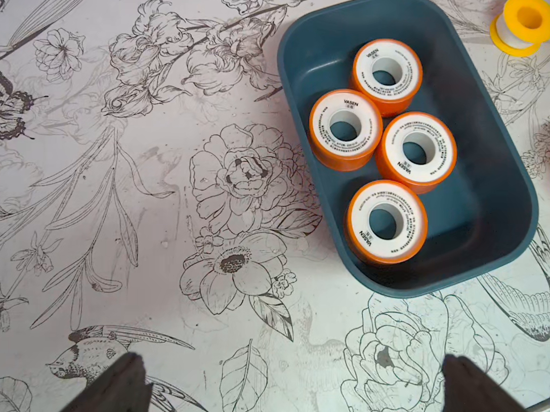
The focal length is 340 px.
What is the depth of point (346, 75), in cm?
36.6
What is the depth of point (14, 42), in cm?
38.3
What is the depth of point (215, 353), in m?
0.29
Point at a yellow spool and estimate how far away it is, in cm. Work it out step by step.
Position in the image: (527, 26)
Opposite edges: (503, 11), (545, 41)
Size in the image = sqrt((545 - 503)^2 + (41 - 11)^2) = 52 px
Real size ≈ 5.2 cm
Distance from the camera = focal length * real size / size in the image = 340 * 5.2 / 52 = 34.0 cm
